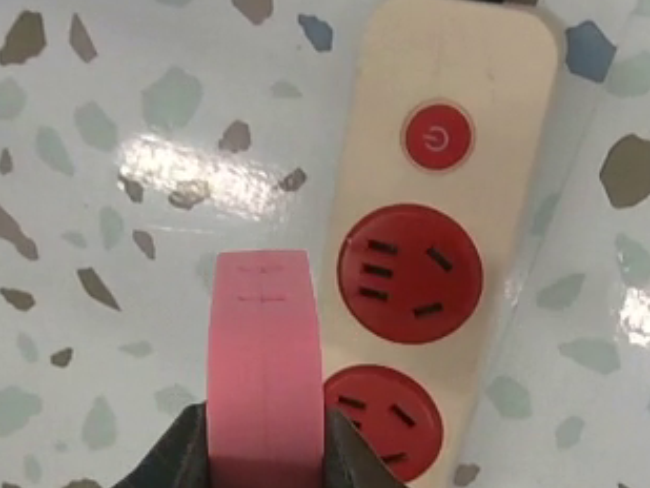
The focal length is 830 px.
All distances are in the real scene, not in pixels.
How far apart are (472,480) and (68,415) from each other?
14.1cm

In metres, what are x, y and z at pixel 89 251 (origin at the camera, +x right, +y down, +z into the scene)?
(-0.076, 0.002, 0.265)

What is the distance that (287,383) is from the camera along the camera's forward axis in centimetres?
11.4

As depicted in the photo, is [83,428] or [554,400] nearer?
[554,400]

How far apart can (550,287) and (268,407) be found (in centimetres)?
14.2

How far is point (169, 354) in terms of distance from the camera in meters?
0.269

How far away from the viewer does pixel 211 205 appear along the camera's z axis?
252 mm

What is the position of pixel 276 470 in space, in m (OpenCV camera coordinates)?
(-0.007, 0.032, 0.113)

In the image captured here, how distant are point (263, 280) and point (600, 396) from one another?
14.3 cm

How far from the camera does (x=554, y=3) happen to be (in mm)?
217

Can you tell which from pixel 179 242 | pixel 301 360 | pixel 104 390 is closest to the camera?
pixel 301 360

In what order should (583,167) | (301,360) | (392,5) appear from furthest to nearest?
1. (583,167)
2. (392,5)
3. (301,360)

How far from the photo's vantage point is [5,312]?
0.279m

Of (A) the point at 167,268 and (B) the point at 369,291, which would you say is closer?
(B) the point at 369,291

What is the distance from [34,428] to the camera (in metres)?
0.290

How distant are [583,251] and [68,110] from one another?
0.514 feet

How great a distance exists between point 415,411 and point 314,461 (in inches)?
4.32

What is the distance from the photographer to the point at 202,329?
0.264 meters

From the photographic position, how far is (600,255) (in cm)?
23.1

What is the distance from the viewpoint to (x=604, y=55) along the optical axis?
21.7 cm

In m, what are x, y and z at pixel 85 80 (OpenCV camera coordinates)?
(-0.072, -0.049, 0.250)

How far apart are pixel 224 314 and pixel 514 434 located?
6.06 inches

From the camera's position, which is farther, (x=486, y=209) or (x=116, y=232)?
(x=116, y=232)
